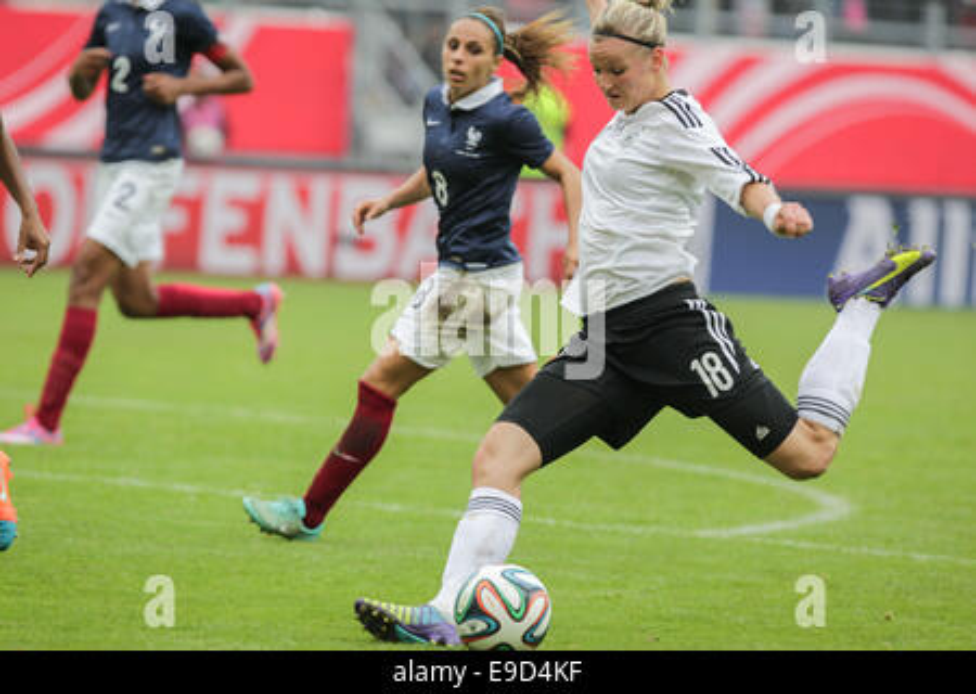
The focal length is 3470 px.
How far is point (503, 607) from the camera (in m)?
10.93
